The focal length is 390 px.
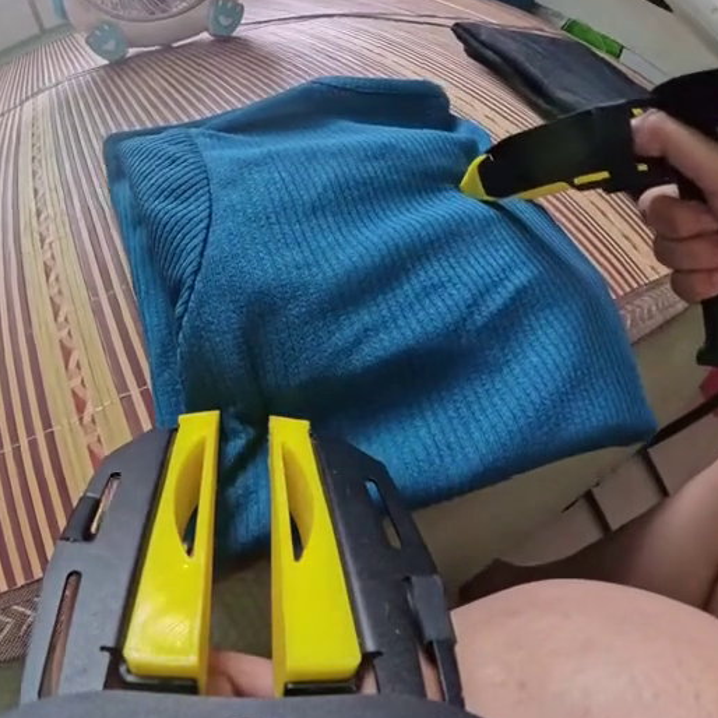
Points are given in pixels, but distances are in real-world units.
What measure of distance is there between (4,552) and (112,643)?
0.18 meters

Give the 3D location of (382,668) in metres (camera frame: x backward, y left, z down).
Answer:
(-0.056, -0.007, 0.053)

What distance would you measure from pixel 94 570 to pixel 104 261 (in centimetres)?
26.1

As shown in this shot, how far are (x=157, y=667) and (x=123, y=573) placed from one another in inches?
0.81

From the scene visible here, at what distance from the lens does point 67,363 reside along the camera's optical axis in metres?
0.20

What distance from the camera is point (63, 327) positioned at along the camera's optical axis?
0.22m

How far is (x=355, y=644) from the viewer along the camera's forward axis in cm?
6.0

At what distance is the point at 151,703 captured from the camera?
3.5cm

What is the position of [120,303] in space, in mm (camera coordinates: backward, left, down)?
(-234, 156, -44)

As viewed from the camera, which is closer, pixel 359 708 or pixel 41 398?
pixel 359 708

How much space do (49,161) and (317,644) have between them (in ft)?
1.60

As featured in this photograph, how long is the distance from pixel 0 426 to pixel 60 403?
0.04 metres

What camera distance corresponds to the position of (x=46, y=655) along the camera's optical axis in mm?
39

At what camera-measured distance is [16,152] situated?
33.0 centimetres

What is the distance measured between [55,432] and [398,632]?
0.726 ft

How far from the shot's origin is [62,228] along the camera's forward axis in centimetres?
26.1

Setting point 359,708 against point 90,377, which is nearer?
point 359,708

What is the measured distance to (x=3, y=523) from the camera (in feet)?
0.47

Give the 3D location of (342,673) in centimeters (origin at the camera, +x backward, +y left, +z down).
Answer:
(-5.5, 0.0, 5.4)

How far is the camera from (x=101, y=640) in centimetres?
4.5
